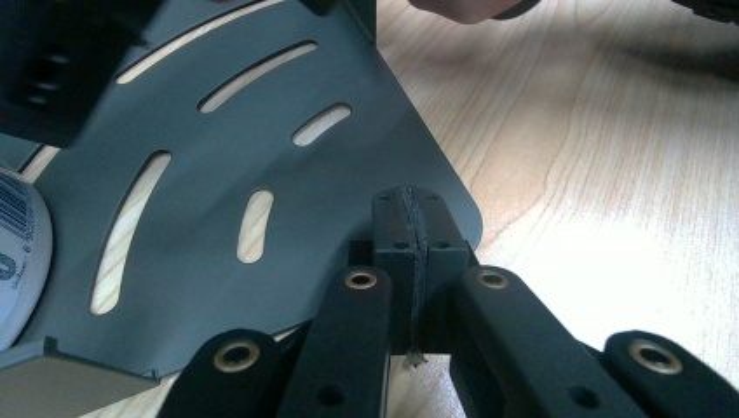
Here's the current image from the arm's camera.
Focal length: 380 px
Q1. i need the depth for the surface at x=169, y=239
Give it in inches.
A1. 4.5 inches

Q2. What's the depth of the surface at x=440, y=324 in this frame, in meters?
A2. 0.078 meters

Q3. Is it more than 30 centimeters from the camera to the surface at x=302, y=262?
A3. Nope

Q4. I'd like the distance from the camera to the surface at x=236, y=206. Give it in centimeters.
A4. 12.0 centimeters

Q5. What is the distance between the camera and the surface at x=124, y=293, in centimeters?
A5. 10.5 centimeters

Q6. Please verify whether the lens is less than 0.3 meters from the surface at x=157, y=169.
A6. Yep

